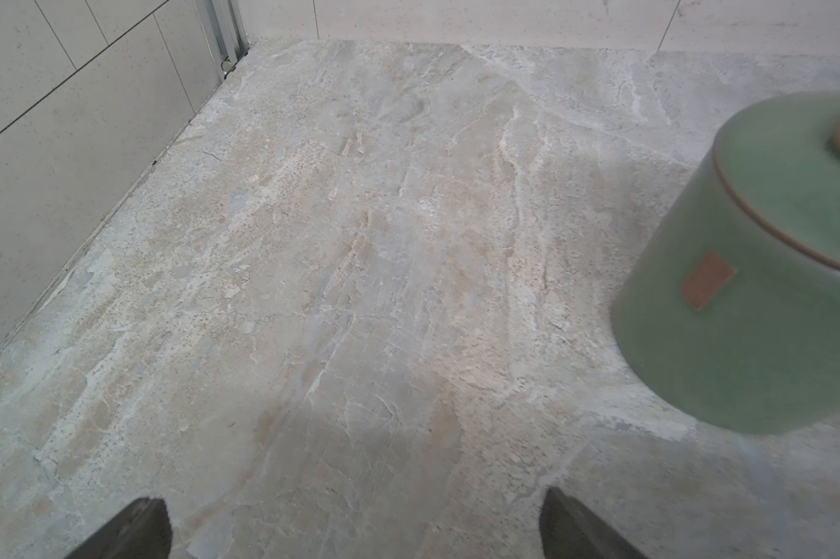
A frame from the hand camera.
- Report the distance the green canister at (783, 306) lies ahead of the fingertips along the gripper's heading. Roughly is fine.
- approx. 0.03 m
- For the green canister, what's the left/right correction for the gripper? Roughly is fine.
- right 0.11 m
- From the wrist camera's point of view, how high or low is the green canister relative to the gripper's aim? Roughly is fine.
- up 0.03 m
